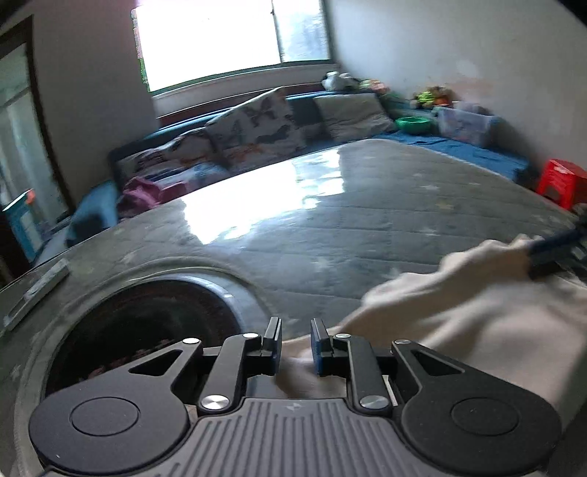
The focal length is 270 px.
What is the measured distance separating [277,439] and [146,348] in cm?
19.9

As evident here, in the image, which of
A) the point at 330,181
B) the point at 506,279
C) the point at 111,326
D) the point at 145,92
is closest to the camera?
the point at 506,279

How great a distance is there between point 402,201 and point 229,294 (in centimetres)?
24.7

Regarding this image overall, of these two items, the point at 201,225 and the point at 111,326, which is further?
the point at 201,225

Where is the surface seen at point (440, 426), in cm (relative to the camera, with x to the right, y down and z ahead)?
(3.5, 3.9, 4.8)

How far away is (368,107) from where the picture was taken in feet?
6.417

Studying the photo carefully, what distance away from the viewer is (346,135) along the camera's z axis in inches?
74.27

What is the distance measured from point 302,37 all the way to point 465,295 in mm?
3256

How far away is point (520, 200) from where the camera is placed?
305mm

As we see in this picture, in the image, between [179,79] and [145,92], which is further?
[179,79]

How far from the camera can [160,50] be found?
1731mm

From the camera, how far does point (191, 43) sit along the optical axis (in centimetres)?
184.0

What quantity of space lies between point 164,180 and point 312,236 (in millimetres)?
1366

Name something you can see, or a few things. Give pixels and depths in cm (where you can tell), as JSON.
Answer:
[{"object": "glass-topped table", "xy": [330, 220]}, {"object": "cream-white garment", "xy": [477, 323], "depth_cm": 14.5}, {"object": "red stool", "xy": [561, 180]}]

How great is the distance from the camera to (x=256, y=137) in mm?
1675

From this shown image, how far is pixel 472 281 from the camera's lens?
0.170 meters

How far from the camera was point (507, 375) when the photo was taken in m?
0.113

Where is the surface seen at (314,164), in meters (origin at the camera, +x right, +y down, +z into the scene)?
(0.039, -0.174, 0.488)
